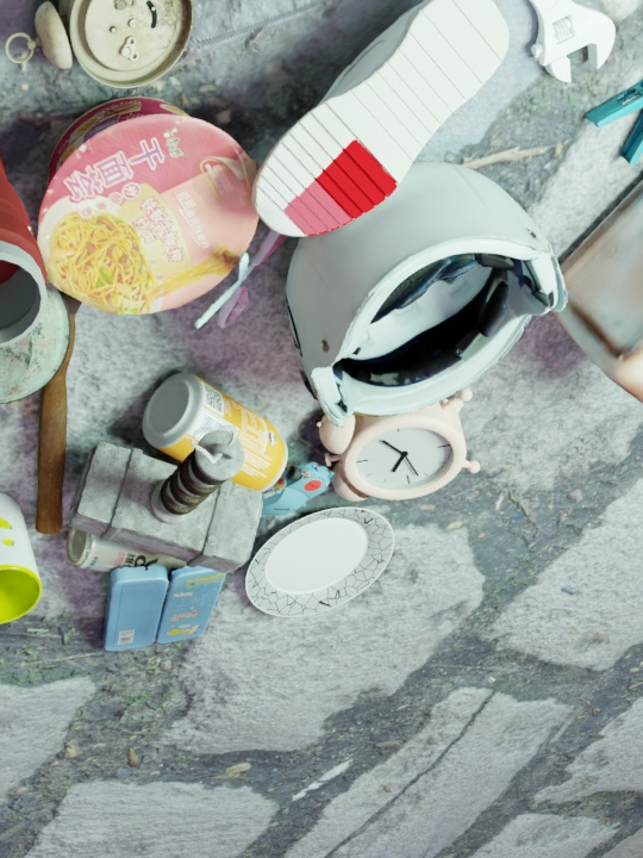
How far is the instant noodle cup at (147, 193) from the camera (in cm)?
87.4
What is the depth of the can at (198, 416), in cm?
107.5
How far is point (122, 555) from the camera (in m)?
1.14
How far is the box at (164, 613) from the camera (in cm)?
122.1
